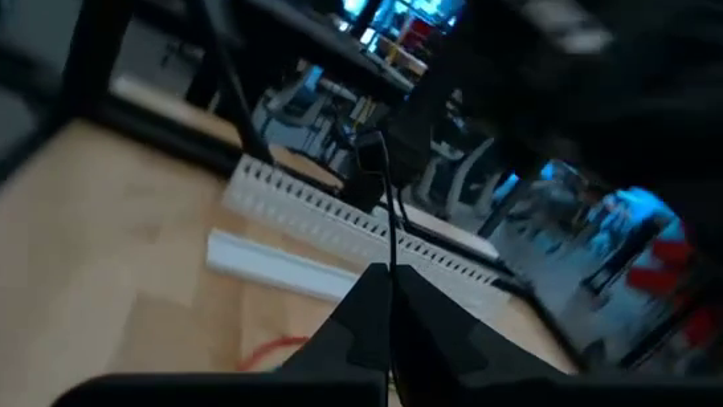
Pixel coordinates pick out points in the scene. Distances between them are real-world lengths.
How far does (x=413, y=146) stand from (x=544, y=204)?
4.045 m

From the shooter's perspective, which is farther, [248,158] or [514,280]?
[514,280]

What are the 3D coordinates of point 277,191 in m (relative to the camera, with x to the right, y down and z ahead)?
(-0.097, -0.014, 0.494)

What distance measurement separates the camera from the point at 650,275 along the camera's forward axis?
3.341m

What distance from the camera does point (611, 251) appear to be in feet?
12.104

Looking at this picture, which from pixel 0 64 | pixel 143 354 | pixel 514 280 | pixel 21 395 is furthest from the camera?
pixel 514 280

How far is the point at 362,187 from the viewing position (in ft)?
1.978

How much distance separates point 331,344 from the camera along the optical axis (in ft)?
0.215

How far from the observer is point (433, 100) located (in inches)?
19.57

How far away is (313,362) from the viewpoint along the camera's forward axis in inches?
2.37

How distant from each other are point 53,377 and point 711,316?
3.353 m

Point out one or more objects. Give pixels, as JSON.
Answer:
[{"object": "ziptie", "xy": [392, 233]}]

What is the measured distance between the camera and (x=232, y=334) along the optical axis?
1.115 feet

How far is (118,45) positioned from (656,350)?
3414 mm

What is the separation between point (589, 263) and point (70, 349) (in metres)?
4.179

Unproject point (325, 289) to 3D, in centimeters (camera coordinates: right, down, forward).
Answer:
(-3.9, 9.1, 45.5)

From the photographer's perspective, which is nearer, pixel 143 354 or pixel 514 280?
pixel 143 354

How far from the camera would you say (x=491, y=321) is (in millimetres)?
600
